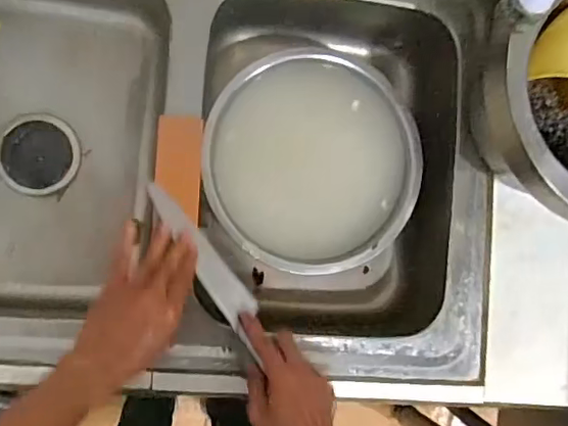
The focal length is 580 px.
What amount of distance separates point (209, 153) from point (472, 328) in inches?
15.10

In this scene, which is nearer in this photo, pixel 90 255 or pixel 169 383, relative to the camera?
pixel 169 383

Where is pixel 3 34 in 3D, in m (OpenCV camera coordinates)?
(-0.369, -0.234, 0.729)

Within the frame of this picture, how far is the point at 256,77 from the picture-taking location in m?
0.713

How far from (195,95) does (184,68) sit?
0.109ft

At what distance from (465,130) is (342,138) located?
0.487ft

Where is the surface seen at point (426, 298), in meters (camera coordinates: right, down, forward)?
(0.178, 0.110, 0.750)

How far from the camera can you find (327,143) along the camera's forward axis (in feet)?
2.446

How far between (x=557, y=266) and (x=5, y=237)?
2.290ft

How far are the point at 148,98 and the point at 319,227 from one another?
0.952 feet

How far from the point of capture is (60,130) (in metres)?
0.733

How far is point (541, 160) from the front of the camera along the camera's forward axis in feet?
2.005

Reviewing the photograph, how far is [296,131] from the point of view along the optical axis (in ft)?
2.419

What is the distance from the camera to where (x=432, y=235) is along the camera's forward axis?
0.759m

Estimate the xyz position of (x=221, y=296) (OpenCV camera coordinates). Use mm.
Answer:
(-72, 93, 633)

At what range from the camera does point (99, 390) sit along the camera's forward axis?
50.1cm

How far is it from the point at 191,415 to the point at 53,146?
770mm

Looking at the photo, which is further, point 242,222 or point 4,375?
point 242,222

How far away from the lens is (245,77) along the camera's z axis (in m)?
0.705

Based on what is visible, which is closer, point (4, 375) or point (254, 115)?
point (4, 375)

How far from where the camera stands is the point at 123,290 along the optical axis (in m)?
0.554
